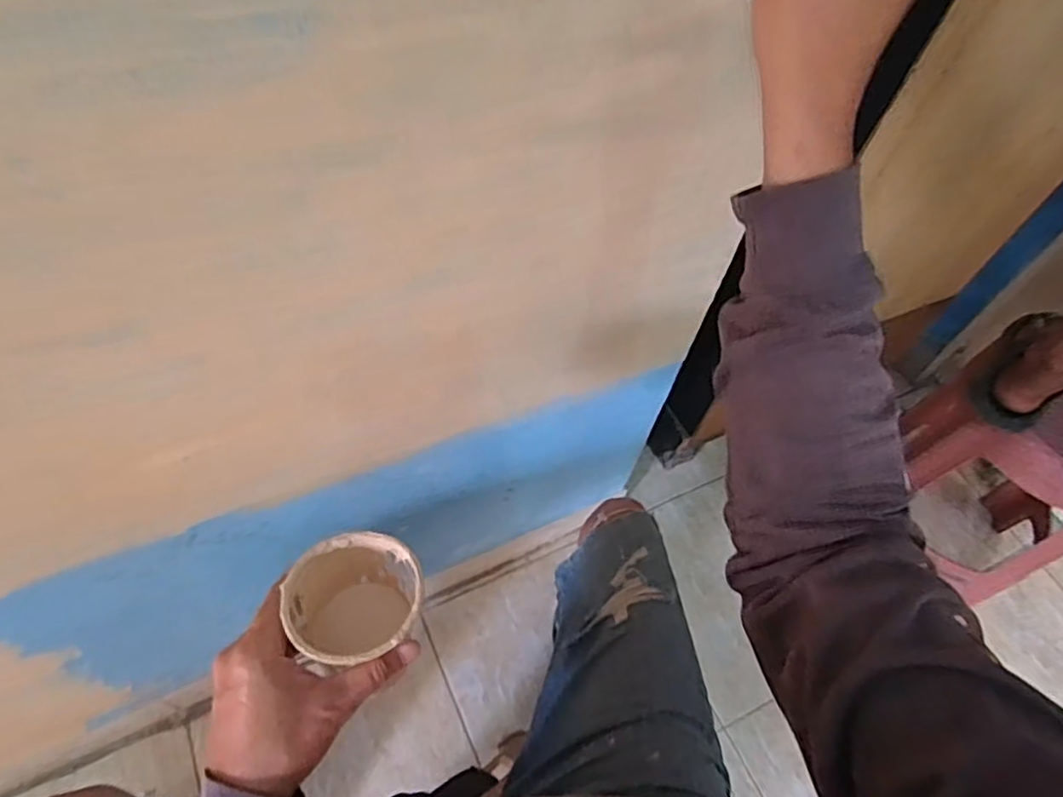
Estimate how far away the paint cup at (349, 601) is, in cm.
44.5
